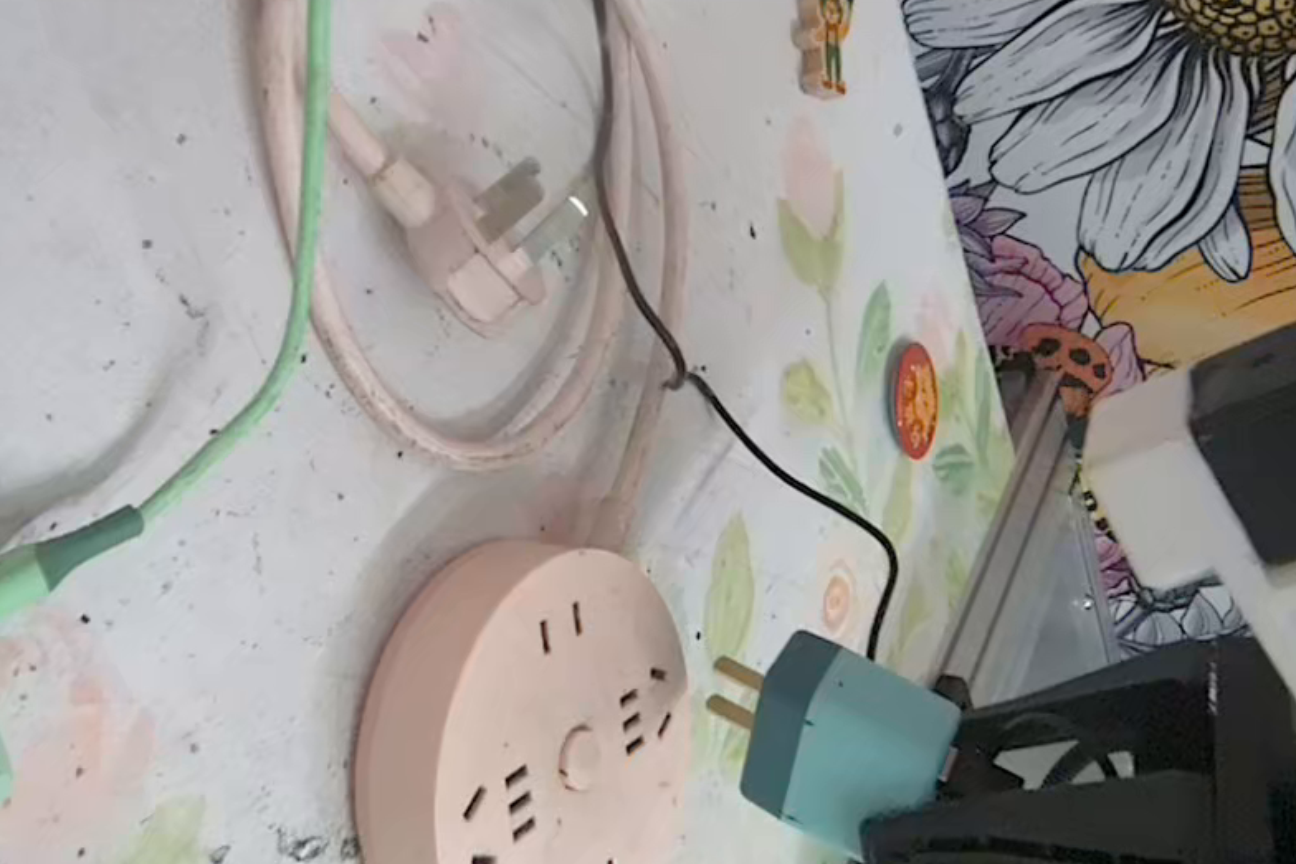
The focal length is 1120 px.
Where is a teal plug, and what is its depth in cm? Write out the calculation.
Position in the image: (843, 724)
Edges: (780, 818), (862, 658)
Size in pixels = √((862 − 780)² + (818 − 658)²) = 180 px
Actual size ≈ 4.3 cm
Distance from the camera = focal length × actual size ÷ size in pixels = 1120 × 4.3 ÷ 180 = 26.8 cm
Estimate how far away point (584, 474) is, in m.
0.34
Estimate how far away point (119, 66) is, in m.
0.23
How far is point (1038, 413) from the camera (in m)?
0.65
